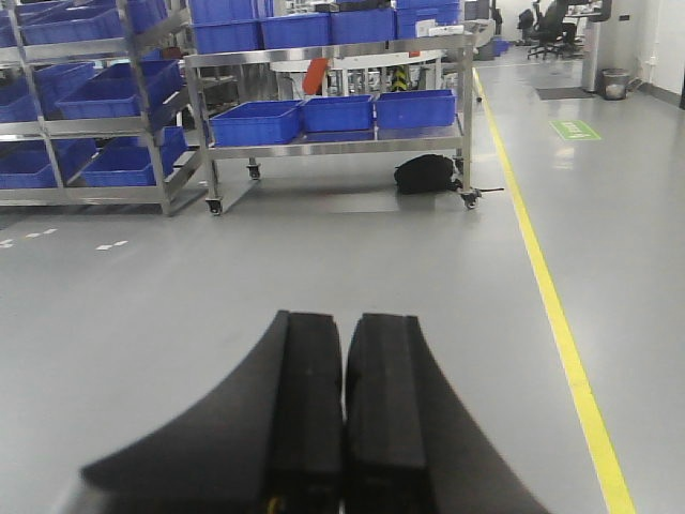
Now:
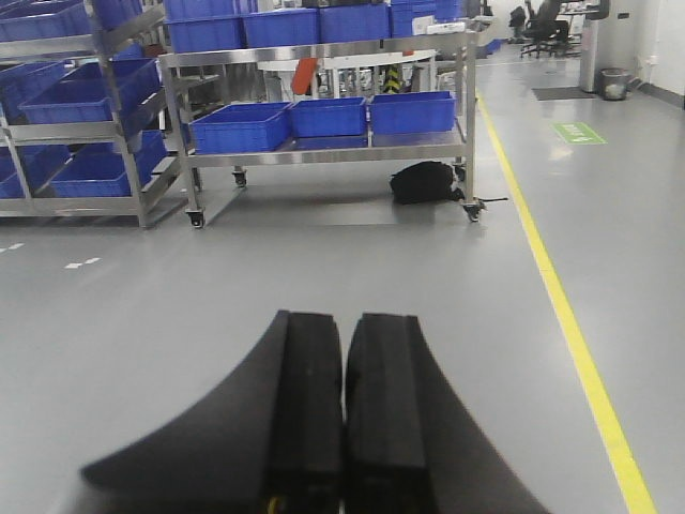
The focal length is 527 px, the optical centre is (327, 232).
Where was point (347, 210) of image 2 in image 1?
[354, 200]
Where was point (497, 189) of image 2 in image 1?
[494, 179]
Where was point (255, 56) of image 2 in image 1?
[268, 57]
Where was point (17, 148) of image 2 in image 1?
[52, 141]
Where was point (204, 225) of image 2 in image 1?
[222, 213]
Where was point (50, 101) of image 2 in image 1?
[82, 98]
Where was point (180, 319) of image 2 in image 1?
[202, 291]
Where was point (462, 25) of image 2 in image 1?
[461, 27]
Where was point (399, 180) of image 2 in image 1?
[403, 172]
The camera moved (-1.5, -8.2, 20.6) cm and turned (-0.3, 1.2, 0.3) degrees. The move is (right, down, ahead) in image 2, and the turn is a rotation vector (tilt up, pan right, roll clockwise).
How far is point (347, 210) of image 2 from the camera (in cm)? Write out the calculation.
Match in image 1: (354, 200)
Lens distortion: small
With the camera's turn undone = (354, 200) rotated by (0.3, -1.2, -0.3) degrees = (343, 197)
Parallax in y = 197 − 210 = -13 px
Pixels from centre = 197 − 232 = -35 px
Depth = (focal length × move down − pixels from centre × move ahead) / parallax = (527 × (-8.2) − (-35) × 20.6) / (-13) = (-4321.4 − (-721)) / (-13) = -3600.4 / (-13) = 277.0 cm
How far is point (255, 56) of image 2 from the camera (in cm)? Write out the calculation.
Match in image 1: (268, 57)
Lens distortion: small
With the camera's turn undone = (268, 57) rotated by (0.3, -1.2, -0.3) degrees = (256, 54)
Parallax in y = 54 − 56 = -2 px, too small to triangulate
Estimated depth ≈ 234.4 cm
